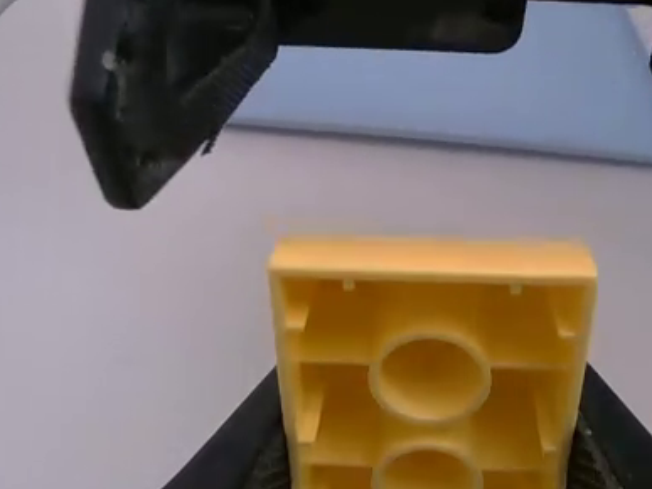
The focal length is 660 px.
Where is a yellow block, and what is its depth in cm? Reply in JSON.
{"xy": [433, 353], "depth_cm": 7.6}
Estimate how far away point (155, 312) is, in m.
0.343
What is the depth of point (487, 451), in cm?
7.7
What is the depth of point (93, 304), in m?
0.342
